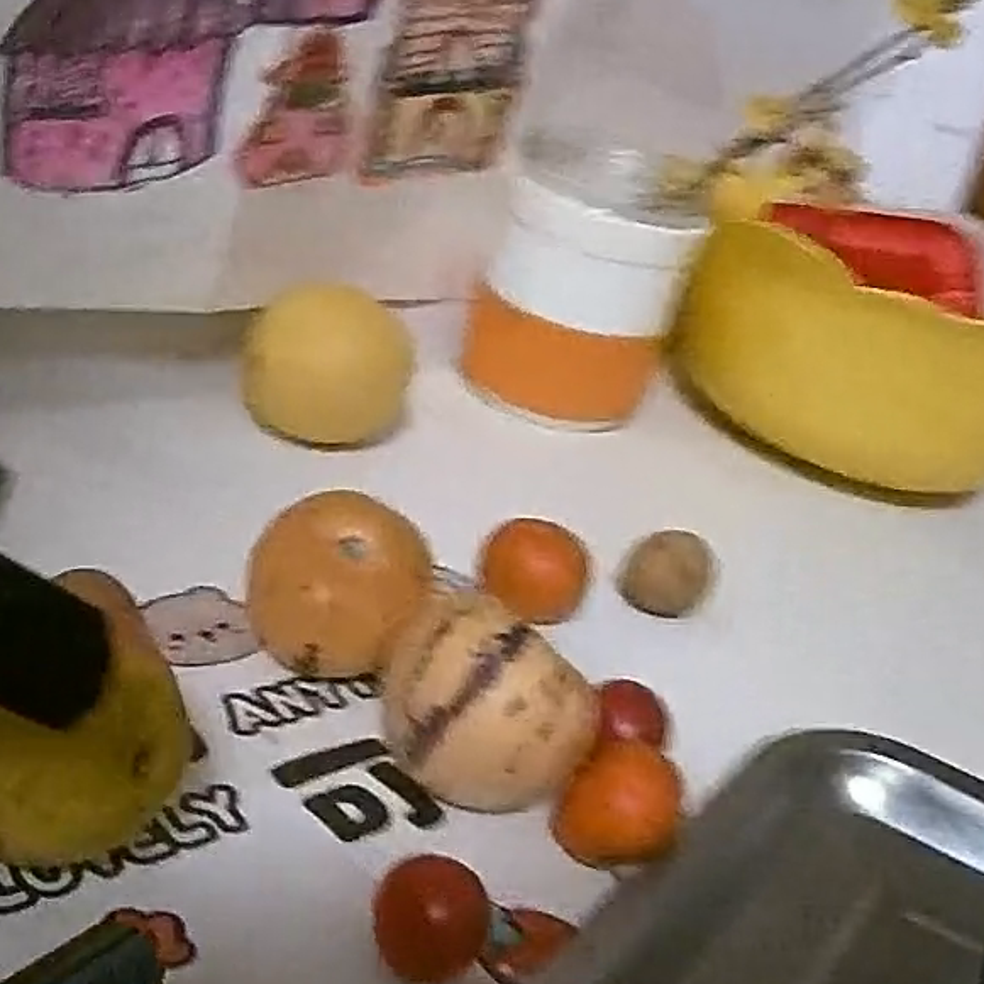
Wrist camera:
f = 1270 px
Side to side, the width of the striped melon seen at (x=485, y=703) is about 4.9 centimeters.
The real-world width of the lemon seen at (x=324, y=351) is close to 5.7 centimeters.
